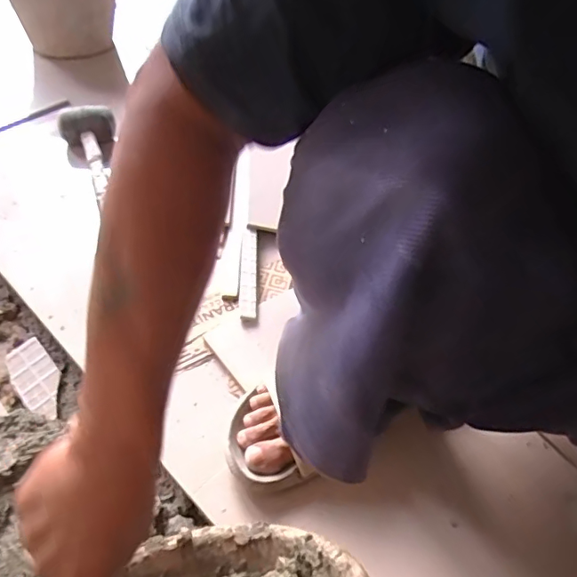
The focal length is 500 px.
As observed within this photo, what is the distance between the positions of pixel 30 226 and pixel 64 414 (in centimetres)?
31.9

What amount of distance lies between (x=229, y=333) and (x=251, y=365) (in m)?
0.050

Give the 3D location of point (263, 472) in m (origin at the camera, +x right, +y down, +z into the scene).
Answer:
(-0.026, 0.179, 0.494)

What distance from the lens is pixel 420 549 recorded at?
0.495m

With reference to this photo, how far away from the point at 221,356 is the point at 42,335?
0.777 ft

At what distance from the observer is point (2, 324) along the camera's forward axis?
2.052 feet

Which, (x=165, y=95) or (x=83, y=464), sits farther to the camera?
(x=83, y=464)

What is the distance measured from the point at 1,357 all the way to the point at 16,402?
2.85 inches

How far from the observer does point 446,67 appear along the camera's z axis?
22.6 centimetres

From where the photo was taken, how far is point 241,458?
0.497 metres

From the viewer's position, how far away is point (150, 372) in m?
0.281

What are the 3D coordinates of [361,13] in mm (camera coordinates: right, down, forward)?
(29, -114, 208)

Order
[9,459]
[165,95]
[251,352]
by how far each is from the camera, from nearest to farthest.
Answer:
[165,95], [9,459], [251,352]

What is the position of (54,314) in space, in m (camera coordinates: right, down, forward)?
(-0.298, 0.032, 0.614)

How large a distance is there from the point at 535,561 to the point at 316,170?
446mm

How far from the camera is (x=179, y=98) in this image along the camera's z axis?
0.762 feet

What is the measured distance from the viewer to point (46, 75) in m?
1.136

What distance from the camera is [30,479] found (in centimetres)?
30.1

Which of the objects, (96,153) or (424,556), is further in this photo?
(96,153)

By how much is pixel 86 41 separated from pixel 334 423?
1.187 metres

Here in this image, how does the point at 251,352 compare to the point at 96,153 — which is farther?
the point at 96,153

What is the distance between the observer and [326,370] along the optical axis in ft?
0.764

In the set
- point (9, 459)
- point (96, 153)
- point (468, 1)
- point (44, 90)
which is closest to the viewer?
point (468, 1)
